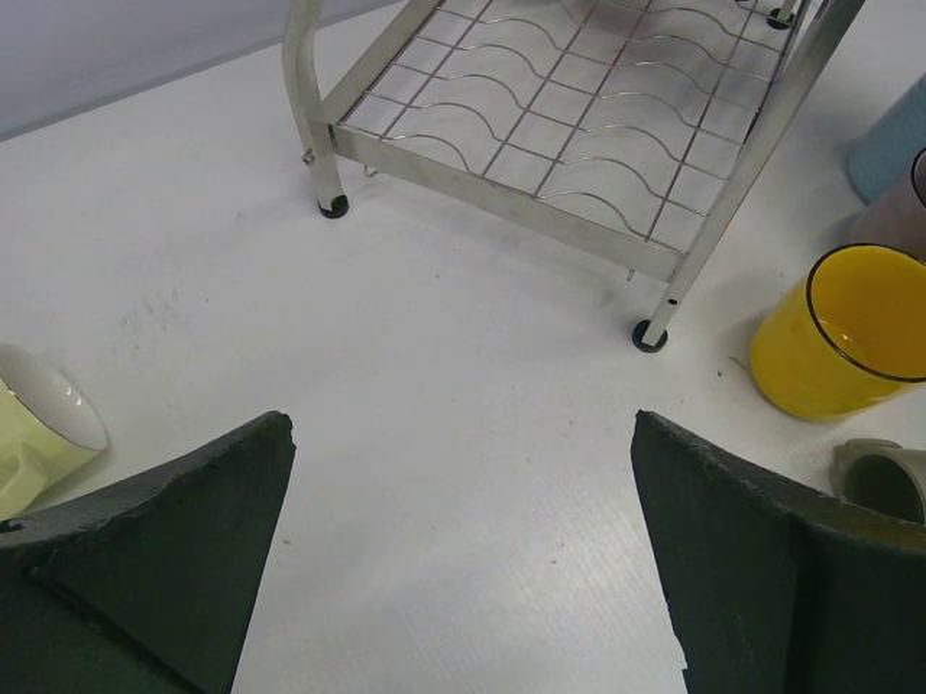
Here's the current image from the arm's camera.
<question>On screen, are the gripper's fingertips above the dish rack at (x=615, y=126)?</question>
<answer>no</answer>
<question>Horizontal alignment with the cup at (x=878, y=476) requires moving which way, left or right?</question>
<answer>right</answer>
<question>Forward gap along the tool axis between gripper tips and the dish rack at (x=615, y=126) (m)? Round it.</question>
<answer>0.38m</answer>
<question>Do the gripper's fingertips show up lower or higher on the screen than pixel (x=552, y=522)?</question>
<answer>higher</answer>
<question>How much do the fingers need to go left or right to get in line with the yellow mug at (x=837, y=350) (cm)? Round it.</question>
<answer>right 20cm</answer>
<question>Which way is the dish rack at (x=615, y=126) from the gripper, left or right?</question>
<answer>right</answer>
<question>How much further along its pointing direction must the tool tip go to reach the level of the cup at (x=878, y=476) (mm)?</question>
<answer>77mm</answer>
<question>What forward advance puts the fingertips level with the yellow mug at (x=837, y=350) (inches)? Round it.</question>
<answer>5in</answer>
